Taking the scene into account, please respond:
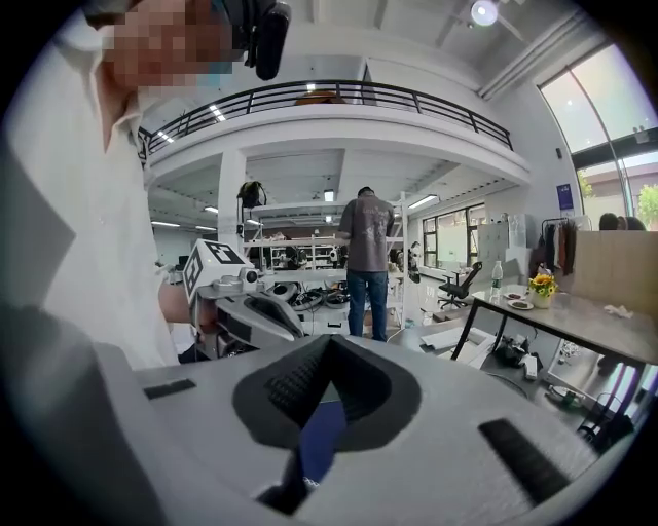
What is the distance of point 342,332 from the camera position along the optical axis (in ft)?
5.847

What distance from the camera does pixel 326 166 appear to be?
2.791m

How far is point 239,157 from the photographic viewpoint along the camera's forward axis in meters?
1.620

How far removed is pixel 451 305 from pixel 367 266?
308.6 centimetres

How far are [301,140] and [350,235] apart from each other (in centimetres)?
134.1

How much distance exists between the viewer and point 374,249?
1382 mm

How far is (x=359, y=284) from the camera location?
1.449 m

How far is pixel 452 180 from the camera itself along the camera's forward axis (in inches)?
116.37

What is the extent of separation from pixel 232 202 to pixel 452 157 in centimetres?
310.9

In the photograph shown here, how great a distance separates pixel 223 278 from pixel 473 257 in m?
5.766

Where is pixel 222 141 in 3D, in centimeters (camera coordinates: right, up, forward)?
(-145.0, 156.3, 152.8)

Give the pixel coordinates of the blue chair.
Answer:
[321,437]

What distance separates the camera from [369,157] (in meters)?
2.482

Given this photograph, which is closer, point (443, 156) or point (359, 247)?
point (359, 247)

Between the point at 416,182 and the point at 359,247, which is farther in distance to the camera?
the point at 416,182

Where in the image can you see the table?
[582,307]

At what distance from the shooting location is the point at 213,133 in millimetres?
1449

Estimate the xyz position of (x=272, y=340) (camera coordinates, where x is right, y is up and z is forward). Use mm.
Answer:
(-56, -79, 133)
